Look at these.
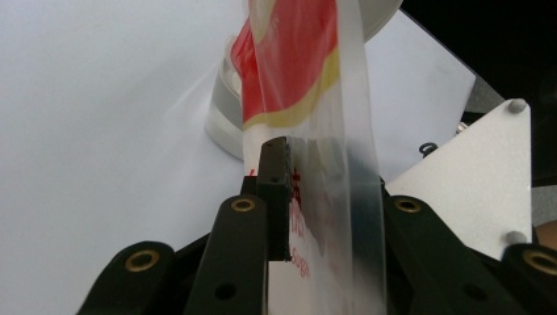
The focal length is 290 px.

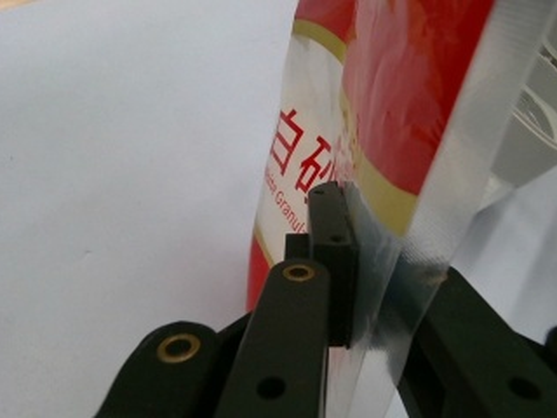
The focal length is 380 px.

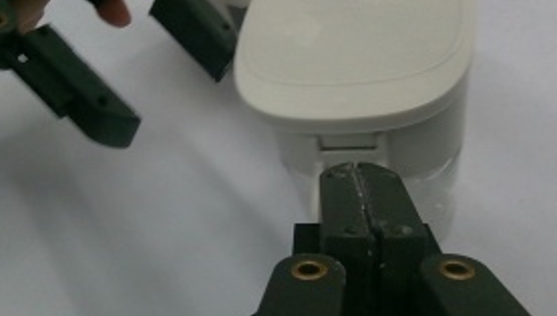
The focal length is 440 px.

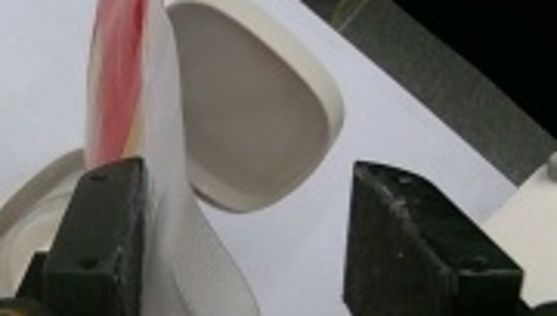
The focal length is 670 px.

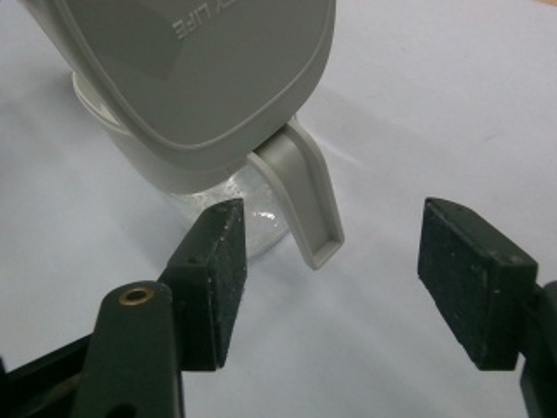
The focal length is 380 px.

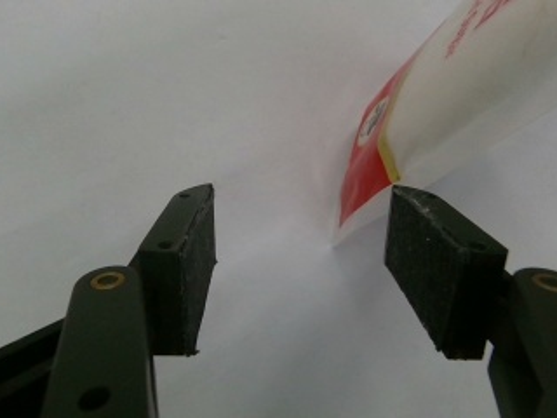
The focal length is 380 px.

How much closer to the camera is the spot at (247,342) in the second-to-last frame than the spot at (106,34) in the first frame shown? 3.4 inches
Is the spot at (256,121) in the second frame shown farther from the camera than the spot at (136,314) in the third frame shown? yep
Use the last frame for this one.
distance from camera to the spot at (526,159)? 8.4 inches
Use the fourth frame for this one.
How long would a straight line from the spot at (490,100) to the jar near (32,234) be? 49.5 inches
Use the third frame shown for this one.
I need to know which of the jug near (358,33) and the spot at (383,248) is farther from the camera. the jug near (358,33)
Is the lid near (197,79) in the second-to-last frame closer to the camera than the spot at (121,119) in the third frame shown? yep
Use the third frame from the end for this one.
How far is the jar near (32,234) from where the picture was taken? 9.6 inches
